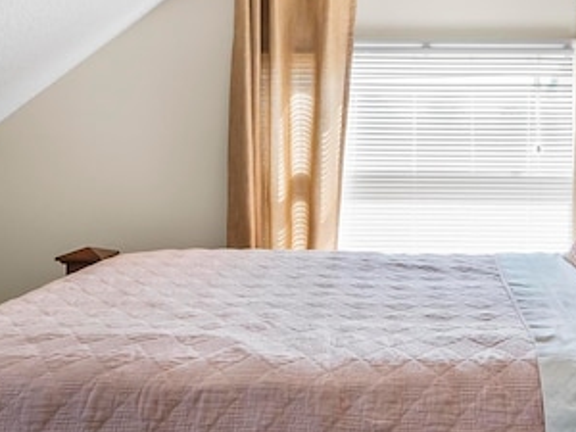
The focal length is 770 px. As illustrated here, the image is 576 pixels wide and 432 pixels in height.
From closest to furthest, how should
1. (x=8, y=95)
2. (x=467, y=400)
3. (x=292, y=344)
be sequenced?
1. (x=467, y=400)
2. (x=292, y=344)
3. (x=8, y=95)

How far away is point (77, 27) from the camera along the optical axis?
11.2 ft

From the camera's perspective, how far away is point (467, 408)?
1.42 m

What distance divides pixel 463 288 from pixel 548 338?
63 cm

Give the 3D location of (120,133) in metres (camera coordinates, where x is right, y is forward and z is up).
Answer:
(-0.81, 3.91, 0.41)

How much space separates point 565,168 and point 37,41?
7.98ft

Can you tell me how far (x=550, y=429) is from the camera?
137cm

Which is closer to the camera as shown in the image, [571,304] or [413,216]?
[571,304]

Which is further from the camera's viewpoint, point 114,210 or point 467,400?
point 114,210

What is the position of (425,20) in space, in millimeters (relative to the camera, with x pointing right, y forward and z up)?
(670, 3663, 959)

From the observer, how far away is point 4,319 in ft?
6.59

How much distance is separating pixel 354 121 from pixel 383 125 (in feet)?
0.47

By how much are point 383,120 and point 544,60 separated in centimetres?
85

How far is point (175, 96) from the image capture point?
386 centimetres

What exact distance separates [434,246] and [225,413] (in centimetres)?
247

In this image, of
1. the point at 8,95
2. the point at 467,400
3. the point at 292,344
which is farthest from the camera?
the point at 8,95

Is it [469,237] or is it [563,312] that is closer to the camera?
[563,312]

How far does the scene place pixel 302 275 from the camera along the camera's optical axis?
2.56 metres

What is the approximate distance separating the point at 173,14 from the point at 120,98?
490 mm

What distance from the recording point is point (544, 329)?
5.67ft

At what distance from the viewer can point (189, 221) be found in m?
3.89

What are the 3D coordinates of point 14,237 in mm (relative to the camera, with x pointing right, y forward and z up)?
(-1319, 4028, -95)

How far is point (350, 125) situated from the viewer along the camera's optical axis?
378 cm
